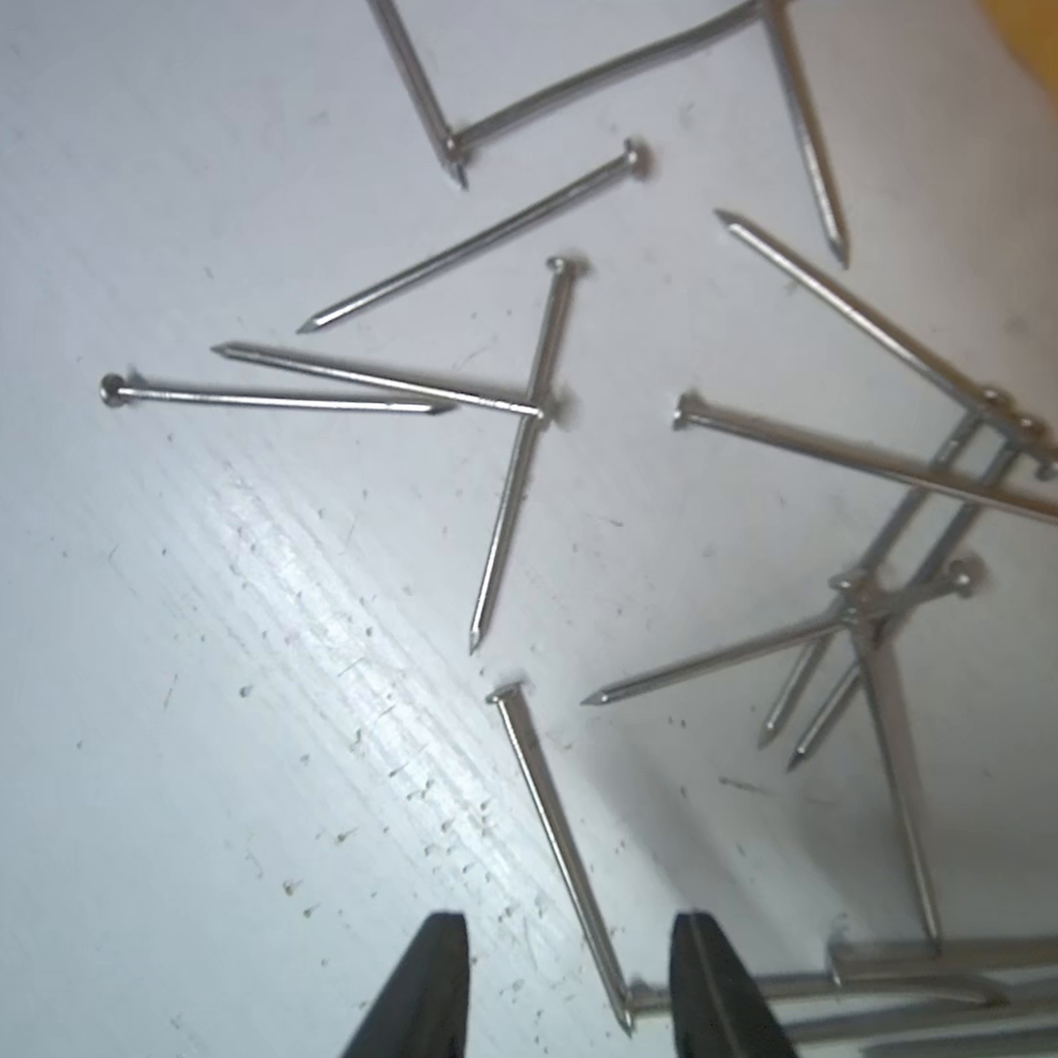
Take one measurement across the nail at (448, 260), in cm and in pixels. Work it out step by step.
Physical size ≈ 6.6 cm
Edge pixels: (343, 319), (645, 151)
Size in the image = √((645 − 343)² + (319 − 151)²) = 346 px
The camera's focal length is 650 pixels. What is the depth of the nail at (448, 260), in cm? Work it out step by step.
Depth = focal length × physical size ÷ size in the image = 650 × 6.6 ÷ 346 = 12.4 cm
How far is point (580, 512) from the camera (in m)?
0.130
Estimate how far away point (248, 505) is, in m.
0.138
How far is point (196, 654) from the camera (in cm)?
14.2
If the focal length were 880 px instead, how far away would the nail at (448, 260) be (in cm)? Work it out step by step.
Depth = focal length × physical size ÷ size in the image = 880 × 6.6 ÷ 346 = 16.8 cm
